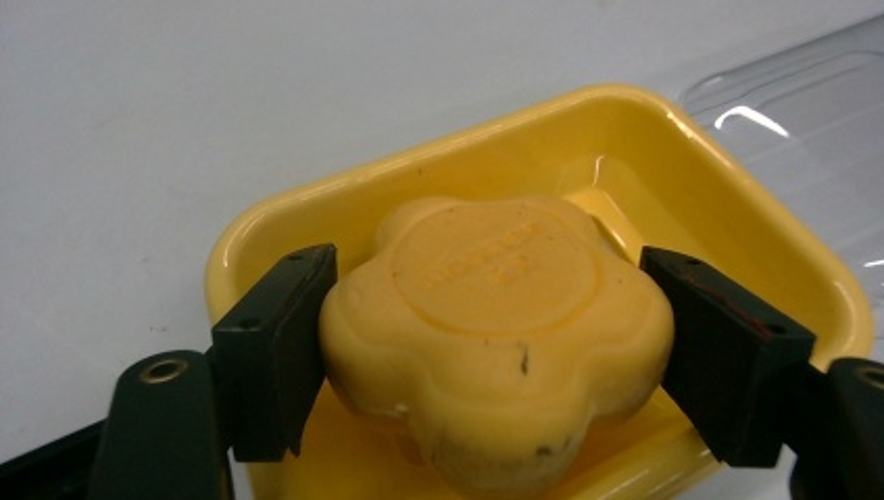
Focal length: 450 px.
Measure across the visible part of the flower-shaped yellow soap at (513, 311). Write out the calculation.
Actual size ≈ 4.9 cm
Edges: (417, 439), (587, 215)
Size in the image = √((587 - 417)² + (439 - 215)²) = 281 px
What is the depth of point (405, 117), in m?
0.17
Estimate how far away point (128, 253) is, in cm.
14.2
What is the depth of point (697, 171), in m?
0.12
